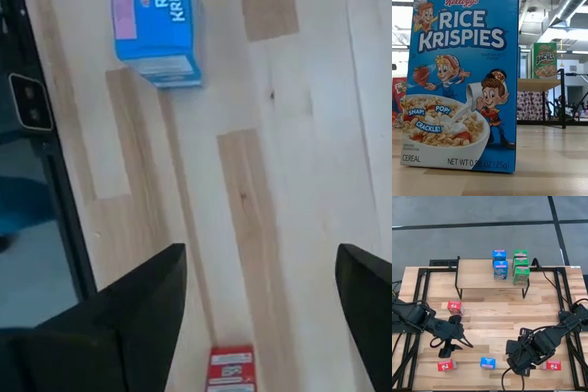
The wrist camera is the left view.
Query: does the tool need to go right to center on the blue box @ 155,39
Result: No.
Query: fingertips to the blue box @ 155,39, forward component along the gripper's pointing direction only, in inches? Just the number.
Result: 4.7
